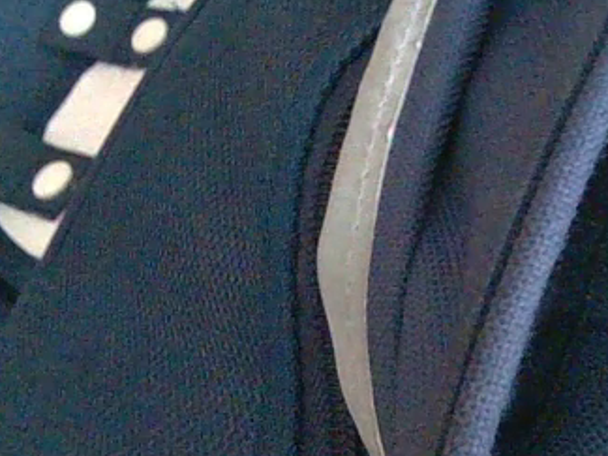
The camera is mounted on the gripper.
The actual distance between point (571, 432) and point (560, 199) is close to 3.1 cm.
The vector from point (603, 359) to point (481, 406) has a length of 2.6 cm.
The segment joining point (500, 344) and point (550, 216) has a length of 1.4 cm.
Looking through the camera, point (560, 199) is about 7.5 cm away.
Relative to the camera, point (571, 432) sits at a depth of 8.7 cm.
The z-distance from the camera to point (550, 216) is 7.5 cm.
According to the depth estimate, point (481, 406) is 7.2 cm from the camera.
